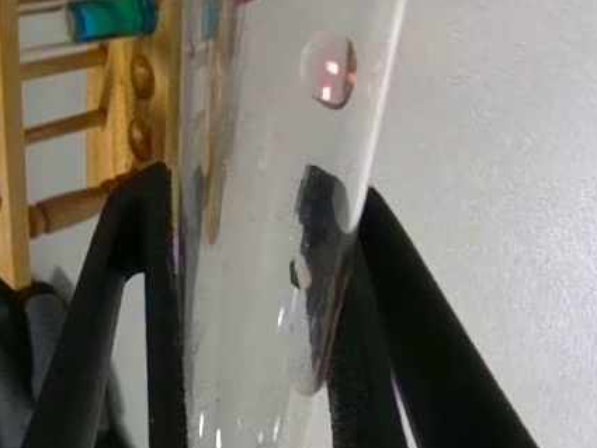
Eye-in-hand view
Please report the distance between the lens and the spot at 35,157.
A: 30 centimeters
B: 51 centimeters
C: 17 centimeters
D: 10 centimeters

B: 51 centimeters

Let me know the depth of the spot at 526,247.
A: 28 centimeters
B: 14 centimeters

A: 28 centimeters

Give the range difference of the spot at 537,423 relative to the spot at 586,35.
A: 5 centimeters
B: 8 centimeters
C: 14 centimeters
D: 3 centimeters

A: 5 centimeters

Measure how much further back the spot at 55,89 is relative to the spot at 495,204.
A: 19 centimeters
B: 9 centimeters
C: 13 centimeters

A: 19 centimeters

